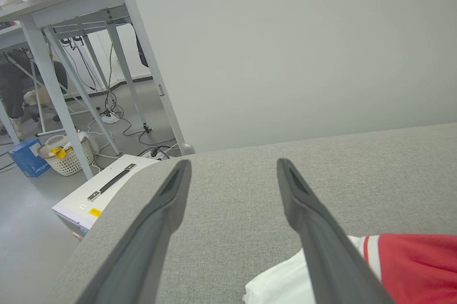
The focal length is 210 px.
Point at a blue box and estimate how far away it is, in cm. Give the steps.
Location: (32, 164)
Opposite edges: (20, 142), (41, 174)
Size in pixels = √((41 − 20)² + (174 − 142)²) = 38 px
Real size ≈ 19.8 cm
Depth = focal length × real size ÷ size in pixels = 210 × 19.8 ÷ 38 = 109.4 cm
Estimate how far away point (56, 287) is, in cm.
25.3
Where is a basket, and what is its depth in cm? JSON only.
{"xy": [65, 165], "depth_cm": 107.1}
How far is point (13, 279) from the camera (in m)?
0.669
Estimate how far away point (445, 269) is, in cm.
17.1
